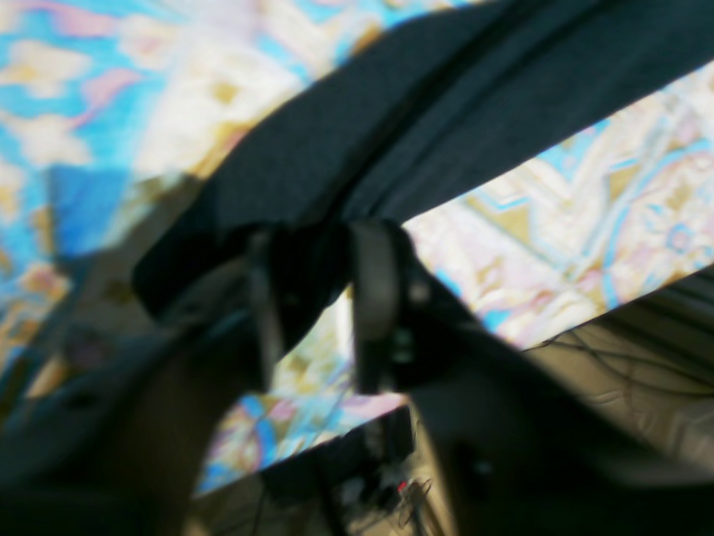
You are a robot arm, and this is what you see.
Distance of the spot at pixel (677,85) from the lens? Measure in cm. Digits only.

17.1

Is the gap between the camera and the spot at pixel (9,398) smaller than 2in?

No

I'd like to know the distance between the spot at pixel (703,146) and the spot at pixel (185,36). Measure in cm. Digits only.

21.4

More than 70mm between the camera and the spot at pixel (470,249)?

Yes

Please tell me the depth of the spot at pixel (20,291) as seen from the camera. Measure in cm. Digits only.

11.3

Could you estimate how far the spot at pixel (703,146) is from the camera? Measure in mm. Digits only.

186

